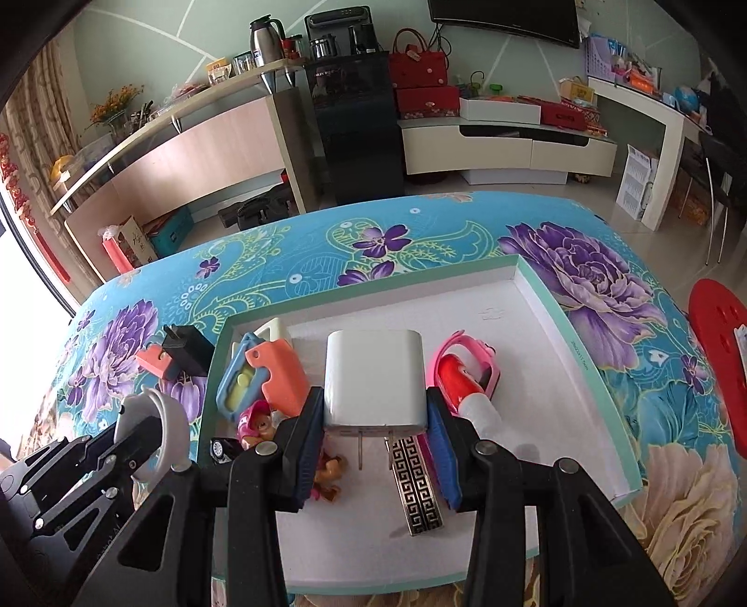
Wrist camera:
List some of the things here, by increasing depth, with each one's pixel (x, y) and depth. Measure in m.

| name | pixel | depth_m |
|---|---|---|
| small doll figurine | [330, 469] | 0.154 |
| red and white tube | [464, 396] | 0.154 |
| small doll figurine | [255, 426] | 0.171 |
| orange plastic toy | [286, 390] | 0.182 |
| pink plastic band | [485, 355] | 0.192 |
| blue plastic toy | [240, 385] | 0.194 |
| orange plastic toy | [152, 359] | 0.249 |
| red handbag | [443, 101] | 1.032 |

